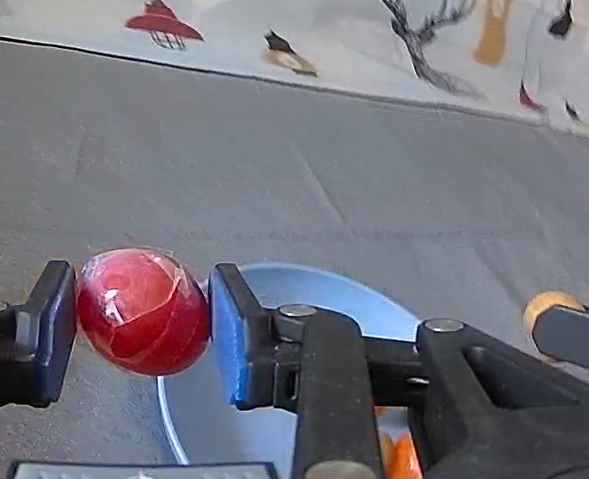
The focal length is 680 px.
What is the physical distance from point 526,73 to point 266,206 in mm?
675

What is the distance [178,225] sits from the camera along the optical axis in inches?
16.49

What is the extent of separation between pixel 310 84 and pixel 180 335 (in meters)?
0.55

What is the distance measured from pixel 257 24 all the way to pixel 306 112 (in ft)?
0.46

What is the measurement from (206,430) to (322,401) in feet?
0.79

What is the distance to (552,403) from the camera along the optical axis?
85 millimetres

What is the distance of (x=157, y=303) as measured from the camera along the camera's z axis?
0.453 ft

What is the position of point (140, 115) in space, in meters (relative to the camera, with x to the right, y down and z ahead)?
(-0.114, -0.092, 0.489)

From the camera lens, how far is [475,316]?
0.49 meters

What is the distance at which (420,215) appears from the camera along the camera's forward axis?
1.860 ft

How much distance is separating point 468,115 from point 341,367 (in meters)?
0.77

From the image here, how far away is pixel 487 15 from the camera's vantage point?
88.9 cm

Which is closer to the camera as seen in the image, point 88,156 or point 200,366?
point 200,366

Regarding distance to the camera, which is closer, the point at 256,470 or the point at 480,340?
the point at 256,470

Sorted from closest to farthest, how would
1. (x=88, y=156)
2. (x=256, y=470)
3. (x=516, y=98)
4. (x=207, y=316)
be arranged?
(x=256, y=470)
(x=207, y=316)
(x=88, y=156)
(x=516, y=98)

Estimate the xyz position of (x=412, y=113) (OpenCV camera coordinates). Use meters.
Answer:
(0.132, -0.133, 0.731)

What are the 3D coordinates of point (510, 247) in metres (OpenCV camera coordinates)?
(0.199, 0.013, 0.602)

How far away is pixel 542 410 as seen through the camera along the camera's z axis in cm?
7.9

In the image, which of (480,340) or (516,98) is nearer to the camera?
(480,340)

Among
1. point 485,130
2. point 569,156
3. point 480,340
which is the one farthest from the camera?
point 569,156

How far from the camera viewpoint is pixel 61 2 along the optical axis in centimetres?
54.8

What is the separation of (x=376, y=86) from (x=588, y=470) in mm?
694

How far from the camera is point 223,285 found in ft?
0.44
